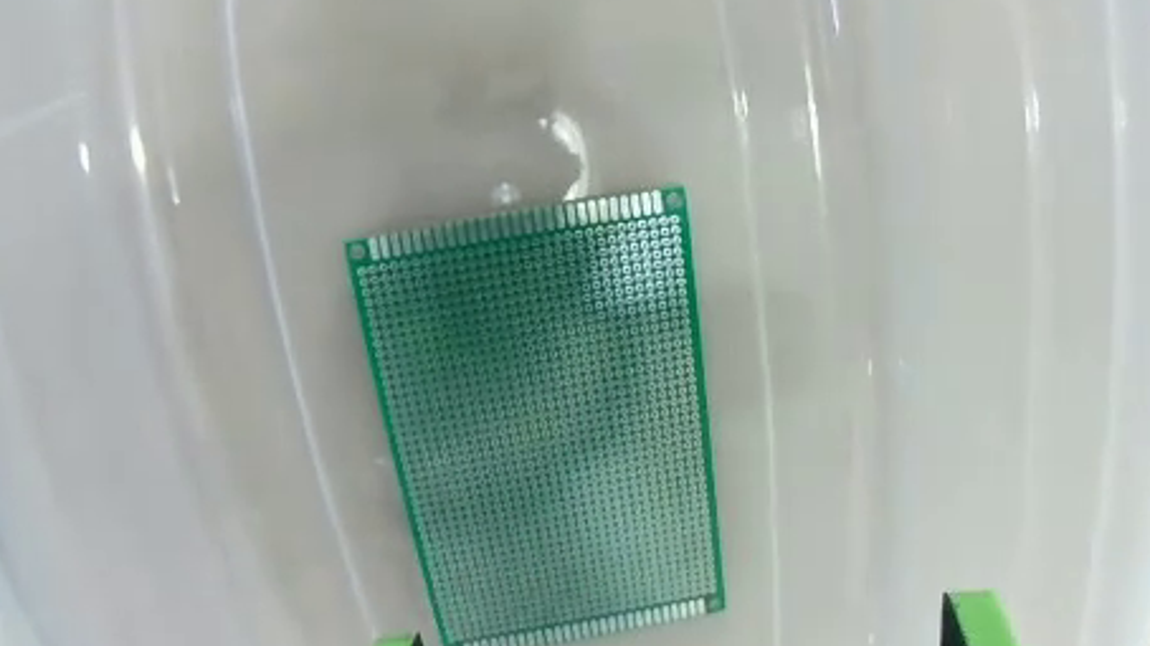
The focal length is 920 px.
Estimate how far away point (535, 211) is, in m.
0.21
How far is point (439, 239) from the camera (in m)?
0.21
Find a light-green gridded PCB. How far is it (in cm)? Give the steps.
Pixel: (538, 424)
Edge pixels: (391, 453), (705, 397)
Size in the image = √((705 - 391)² + (453 - 397)²) = 319 px
Real size ≈ 8.1 cm
Depth = focal length · real size / size in the image = 920 · 8.1 / 319 = 23.4 cm
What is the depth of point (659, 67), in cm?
20.5
